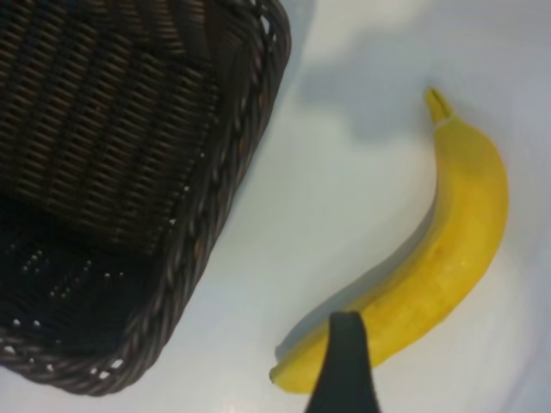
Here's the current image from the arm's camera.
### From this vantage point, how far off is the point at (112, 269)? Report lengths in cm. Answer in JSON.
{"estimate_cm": 25.4}

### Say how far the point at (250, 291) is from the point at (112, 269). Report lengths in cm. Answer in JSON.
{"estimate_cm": 8.0}

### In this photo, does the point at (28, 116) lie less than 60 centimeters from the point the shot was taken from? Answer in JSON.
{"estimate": true}

